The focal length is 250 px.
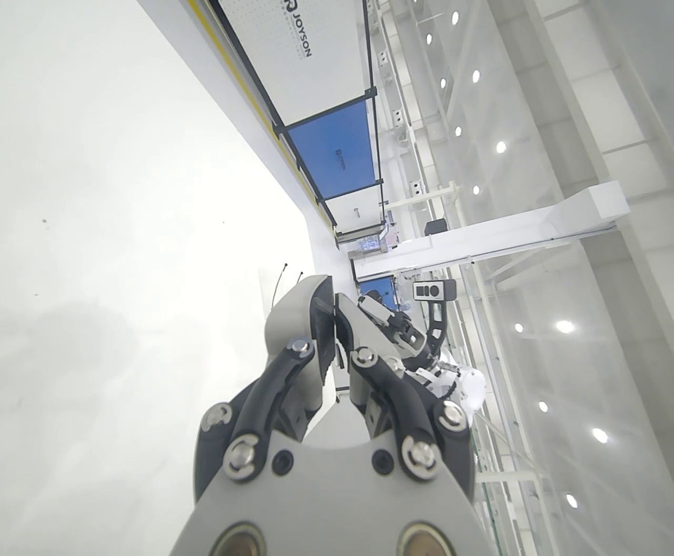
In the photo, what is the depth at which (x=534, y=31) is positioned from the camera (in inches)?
97.69

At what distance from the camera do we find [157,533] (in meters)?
0.179

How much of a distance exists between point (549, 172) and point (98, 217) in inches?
159.06

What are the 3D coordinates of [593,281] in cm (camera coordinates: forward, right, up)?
(253.2, 287.0, 13.1)

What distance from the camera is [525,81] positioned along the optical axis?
2.779 metres

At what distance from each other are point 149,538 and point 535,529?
20.871 ft

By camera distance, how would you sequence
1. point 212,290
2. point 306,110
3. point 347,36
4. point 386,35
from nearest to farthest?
point 212,290 → point 347,36 → point 306,110 → point 386,35

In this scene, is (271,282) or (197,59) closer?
(271,282)

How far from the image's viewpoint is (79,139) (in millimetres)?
181

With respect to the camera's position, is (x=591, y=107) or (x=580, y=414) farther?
(x=580, y=414)

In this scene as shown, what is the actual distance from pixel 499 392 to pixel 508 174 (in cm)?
371.6

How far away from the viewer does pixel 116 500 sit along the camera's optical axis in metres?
0.159

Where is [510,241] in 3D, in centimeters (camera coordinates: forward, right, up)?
(289.3, 217.9, 63.3)

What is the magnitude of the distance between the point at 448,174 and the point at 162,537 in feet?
18.462

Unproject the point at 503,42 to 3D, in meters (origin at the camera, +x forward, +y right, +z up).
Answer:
(2.894, 2.197, 3.211)

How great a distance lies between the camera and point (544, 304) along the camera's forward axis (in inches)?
128.67

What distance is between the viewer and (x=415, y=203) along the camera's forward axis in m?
4.699

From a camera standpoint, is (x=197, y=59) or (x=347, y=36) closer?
(x=197, y=59)

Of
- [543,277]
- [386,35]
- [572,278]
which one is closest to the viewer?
[572,278]

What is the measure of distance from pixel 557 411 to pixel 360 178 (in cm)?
423.2

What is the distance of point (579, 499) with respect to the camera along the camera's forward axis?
3021mm

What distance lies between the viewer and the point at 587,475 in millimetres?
2882

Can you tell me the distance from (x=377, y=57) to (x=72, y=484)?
20.883ft
